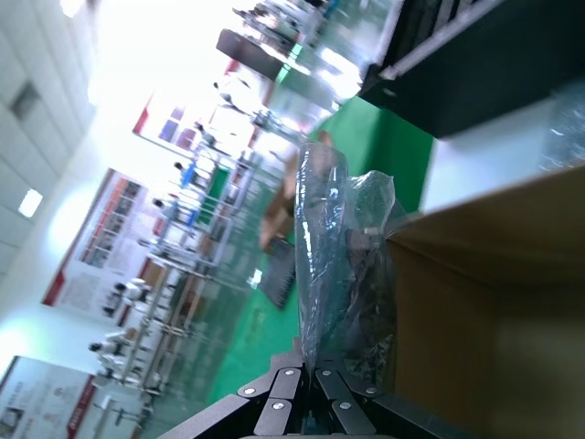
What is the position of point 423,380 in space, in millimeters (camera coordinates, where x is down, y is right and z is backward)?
(141, 115, -307)

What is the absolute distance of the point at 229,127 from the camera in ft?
24.18

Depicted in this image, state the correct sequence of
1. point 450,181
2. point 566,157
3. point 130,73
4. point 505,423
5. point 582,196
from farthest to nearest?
point 130,73, point 450,181, point 566,157, point 505,423, point 582,196

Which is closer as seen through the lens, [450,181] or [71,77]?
[450,181]

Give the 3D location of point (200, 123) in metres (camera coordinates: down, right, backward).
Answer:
(-1.924, -1.832, -7.326)

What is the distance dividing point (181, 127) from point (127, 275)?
10.122 feet

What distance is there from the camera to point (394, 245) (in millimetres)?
330

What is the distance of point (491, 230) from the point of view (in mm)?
268

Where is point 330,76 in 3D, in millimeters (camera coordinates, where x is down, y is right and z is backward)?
(-1858, 528, -4694)

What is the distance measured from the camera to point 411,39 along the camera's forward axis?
0.52 m

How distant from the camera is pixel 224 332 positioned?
452.3 centimetres

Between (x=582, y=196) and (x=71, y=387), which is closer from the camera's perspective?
(x=582, y=196)

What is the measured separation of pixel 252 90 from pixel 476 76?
7.73 metres

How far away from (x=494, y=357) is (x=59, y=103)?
7.05 meters

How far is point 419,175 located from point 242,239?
4979 mm

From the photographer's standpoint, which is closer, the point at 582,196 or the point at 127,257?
the point at 582,196

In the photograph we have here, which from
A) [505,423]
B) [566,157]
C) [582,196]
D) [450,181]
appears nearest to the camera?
[582,196]

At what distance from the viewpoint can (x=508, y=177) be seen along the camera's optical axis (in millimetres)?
429

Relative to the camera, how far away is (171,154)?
7.24 metres

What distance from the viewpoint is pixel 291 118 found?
5770mm

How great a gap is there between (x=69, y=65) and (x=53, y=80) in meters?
0.42

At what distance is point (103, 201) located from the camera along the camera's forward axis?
6.76 metres

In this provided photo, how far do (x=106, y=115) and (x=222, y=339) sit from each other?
522.9 cm
